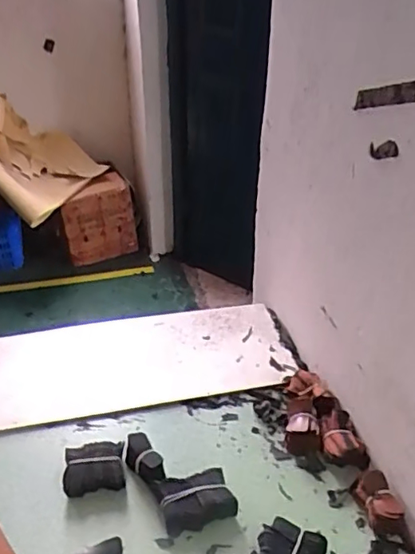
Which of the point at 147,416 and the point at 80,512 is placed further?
the point at 147,416

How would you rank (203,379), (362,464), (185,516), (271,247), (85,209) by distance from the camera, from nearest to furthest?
(185,516) → (362,464) → (203,379) → (271,247) → (85,209)

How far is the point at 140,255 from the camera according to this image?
2.785 metres

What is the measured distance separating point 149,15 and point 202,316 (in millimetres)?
1901

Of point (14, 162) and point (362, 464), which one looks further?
point (14, 162)

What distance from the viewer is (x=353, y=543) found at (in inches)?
25.86

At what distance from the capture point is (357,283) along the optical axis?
76.5cm

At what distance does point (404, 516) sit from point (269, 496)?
165 mm

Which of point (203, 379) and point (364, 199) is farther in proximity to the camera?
point (203, 379)

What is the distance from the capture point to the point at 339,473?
2.461ft

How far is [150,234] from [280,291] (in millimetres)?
1966

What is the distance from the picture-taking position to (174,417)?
0.823 m

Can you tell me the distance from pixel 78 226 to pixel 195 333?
1857 millimetres

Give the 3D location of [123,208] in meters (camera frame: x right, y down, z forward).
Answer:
(-0.407, -0.327, 2.741)

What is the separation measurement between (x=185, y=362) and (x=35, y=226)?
1.883 meters

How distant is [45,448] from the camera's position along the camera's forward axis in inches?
30.25

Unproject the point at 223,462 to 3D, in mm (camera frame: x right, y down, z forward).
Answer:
(21, 253, 749)

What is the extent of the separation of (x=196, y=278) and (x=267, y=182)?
65.23 inches

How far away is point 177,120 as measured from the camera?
8.482ft

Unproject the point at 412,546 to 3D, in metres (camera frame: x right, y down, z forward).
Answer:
(0.246, 0.322, 0.654)

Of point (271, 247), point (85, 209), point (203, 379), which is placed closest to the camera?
point (203, 379)

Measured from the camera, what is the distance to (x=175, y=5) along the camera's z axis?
235.9cm

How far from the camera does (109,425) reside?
0.804 metres
